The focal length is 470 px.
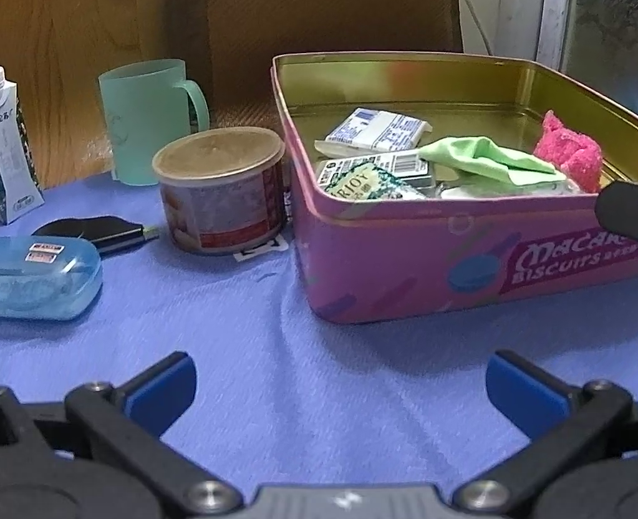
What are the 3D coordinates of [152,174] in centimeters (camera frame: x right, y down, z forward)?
(-14.3, -7.1, 37.8)

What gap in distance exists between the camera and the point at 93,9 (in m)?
0.370

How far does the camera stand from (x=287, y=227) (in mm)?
306

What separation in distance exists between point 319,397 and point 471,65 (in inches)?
16.33

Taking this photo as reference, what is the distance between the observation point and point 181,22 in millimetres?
404

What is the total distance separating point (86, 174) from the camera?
1.344 feet

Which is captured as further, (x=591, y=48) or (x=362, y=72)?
(x=591, y=48)

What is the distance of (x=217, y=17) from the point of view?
15.96 inches

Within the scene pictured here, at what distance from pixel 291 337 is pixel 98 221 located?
0.565 ft

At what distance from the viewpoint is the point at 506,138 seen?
1.420 feet

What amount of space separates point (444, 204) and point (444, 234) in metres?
0.016

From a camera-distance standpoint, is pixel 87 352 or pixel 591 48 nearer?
pixel 87 352

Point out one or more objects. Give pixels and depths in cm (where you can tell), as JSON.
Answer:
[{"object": "blue cloth", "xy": [273, 381], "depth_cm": 20.1}, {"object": "pink tin", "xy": [461, 256], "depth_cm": 21.1}, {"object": "green mug", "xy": [145, 121], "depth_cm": 35.3}, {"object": "round can", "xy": [220, 190], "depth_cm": 26.0}, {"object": "blue clear case", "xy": [11, 277]}, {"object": "brown cushion", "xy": [317, 0], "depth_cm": 43.6}]

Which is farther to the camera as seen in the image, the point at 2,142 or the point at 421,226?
the point at 2,142

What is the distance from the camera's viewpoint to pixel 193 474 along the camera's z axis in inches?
2.61

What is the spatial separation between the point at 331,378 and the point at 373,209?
0.250ft

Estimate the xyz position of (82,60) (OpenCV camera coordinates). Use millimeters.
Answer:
(-241, -197, 395)

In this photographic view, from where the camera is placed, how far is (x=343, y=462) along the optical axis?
0.168 meters
